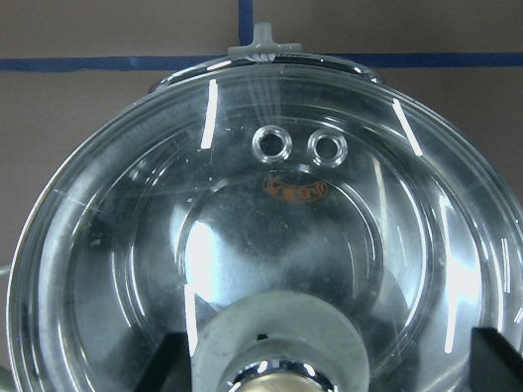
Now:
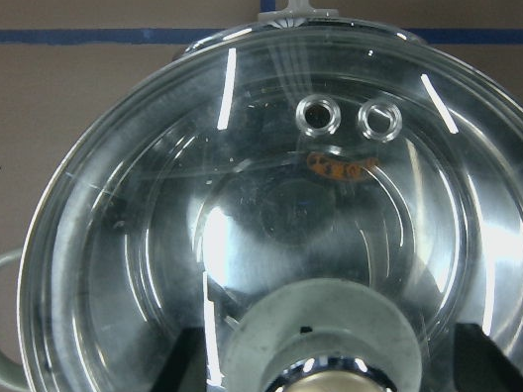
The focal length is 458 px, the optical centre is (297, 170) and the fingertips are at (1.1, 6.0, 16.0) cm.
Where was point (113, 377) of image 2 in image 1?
[96, 382]
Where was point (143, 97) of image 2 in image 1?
[118, 127]
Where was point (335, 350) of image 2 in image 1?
[281, 355]
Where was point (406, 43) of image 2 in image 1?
[355, 76]
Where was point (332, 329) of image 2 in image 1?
[285, 336]
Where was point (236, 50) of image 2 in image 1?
[202, 86]
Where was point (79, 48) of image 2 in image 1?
[71, 75]
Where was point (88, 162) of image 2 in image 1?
[70, 186]
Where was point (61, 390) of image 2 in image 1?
out of view
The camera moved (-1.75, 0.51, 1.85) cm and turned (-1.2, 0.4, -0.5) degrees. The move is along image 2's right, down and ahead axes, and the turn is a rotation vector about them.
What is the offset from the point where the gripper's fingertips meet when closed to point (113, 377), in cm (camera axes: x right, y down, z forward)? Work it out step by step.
In image 1: (96, 382)
Lens distortion: small
Without the rotation = (96, 382) rotated by (1.2, -0.4, 0.5) degrees = (92, 369)
Shift in x = 92 - 113 = -21 px
Pixels from centre = 92 - 297 = -205 px
Depth = (focal length × move right - pixels from centre × move ahead) / shift = (458 × (-1.75) - (-205) × 1.85) / (-21) = (-801.5 - (-379.25)) / (-21) = -422.25 / (-21) = 20.1 cm
Right of the camera = (x - centre x) × depth / focal length = (113 - 297) × 20.1 / 458 = -8.1 cm
Down from the camera = (y - centre y) × depth / focal length = (377 - 170) × 20.1 / 458 = 9.1 cm
From the fingertips = (right, down, depth) - fingertips = (-8.1, 9.1, 20.1) - (1.1, 6.0, 16.0) = (-9.2, 3.1, 4.1) cm
Would closing now pinch that exact spot? no
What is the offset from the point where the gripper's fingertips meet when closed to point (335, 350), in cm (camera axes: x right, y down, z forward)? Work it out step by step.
In image 1: (281, 355)
Lens distortion: small
Without the rotation = (281, 355) rotated by (1.2, -0.4, 0.5) degrees = (276, 344)
Shift in x = 276 - 335 = -59 px
Pixels from centre = 276 - 297 = -21 px
Depth = (focal length × move right - pixels from centre × move ahead) / shift = (458 × (-1.75) - (-21) × 1.85) / (-59) = (-801.5 - (-38.85)) / (-59) = -762.65 / (-59) = 12.9 cm
Right of the camera = (x - centre x) × depth / focal length = (335 - 297) × 12.9 / 458 = 1.1 cm
Down from the camera = (y - centre y) × depth / focal length = (350 - 170) × 12.9 / 458 = 5.1 cm
From the fingertips = (right, down, depth) - fingertips = (1.1, 5.1, 12.9) - (1.1, 6.0, 16.0) = (0.0, -0.9, -3.1) cm
Would closing now pinch that exact spot? maybe
